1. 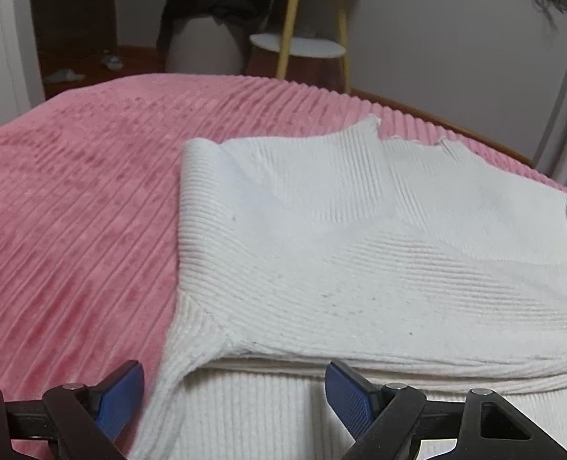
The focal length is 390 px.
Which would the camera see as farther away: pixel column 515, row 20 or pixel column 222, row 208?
pixel column 515, row 20
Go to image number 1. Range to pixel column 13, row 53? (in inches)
roughly 35.0 inches
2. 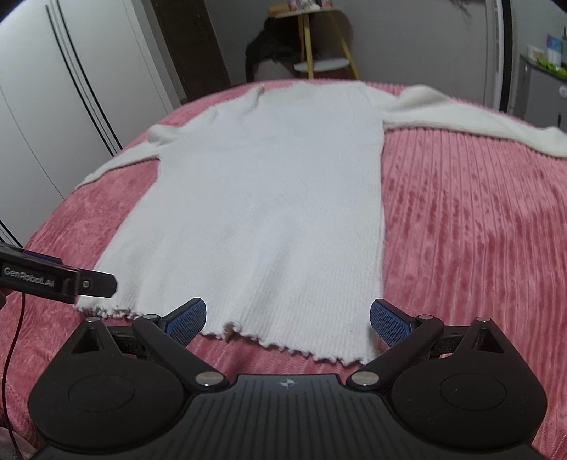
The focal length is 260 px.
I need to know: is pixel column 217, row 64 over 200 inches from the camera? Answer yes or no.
no
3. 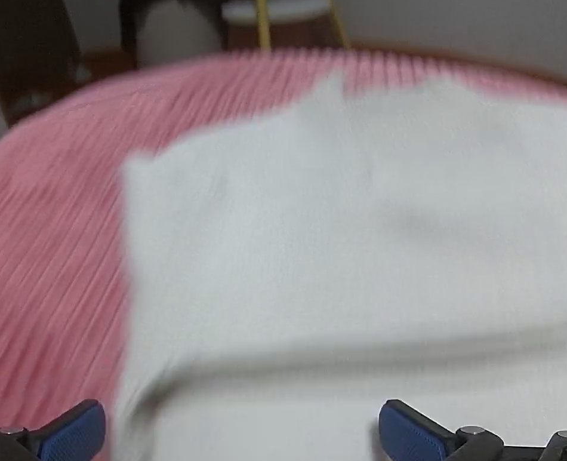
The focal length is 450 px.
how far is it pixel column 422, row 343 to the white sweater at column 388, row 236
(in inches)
roughly 2.6 inches
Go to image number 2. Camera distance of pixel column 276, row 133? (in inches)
roughly 15.9 inches
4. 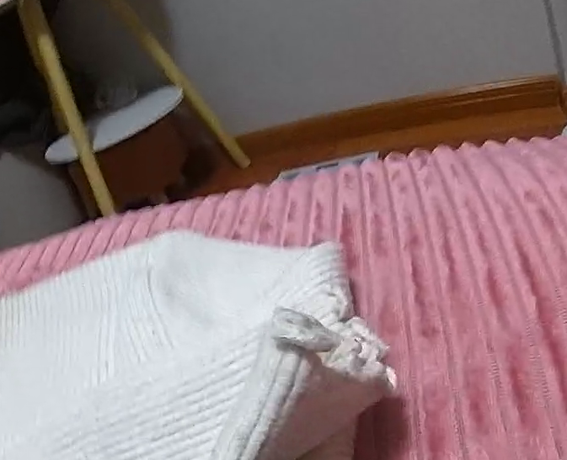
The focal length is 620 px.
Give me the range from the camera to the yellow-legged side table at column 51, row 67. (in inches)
roughly 52.7 inches
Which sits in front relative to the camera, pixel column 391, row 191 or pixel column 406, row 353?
pixel column 406, row 353
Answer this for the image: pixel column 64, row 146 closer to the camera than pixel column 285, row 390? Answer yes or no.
no
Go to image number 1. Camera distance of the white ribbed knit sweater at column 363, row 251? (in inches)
roughly 9.1 inches
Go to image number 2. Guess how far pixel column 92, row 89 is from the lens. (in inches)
roughly 35.9 inches
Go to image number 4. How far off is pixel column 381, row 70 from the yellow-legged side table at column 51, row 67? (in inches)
roughly 32.4 inches
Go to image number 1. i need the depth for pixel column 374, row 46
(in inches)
roughly 62.4 inches
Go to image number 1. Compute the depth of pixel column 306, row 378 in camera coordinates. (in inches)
roughly 6.9 inches
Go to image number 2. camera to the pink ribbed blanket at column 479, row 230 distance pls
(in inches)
roughly 7.9 inches
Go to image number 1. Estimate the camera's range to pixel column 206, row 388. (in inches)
roughly 6.5 inches
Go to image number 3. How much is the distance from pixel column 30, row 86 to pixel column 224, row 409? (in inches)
roughly 102.7 inches
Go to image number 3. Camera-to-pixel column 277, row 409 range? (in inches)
roughly 6.8 inches
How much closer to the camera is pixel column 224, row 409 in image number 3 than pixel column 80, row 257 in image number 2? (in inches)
6.4 inches
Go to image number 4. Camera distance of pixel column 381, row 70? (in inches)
roughly 63.3 inches
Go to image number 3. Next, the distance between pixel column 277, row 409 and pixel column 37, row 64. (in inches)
roughly 109.8 inches
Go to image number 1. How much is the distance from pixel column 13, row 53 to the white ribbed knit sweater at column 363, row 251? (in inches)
roughly 47.9 inches
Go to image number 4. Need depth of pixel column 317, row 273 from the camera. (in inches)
roughly 7.6 inches
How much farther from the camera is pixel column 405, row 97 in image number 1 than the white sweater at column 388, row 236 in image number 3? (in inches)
56.6 inches
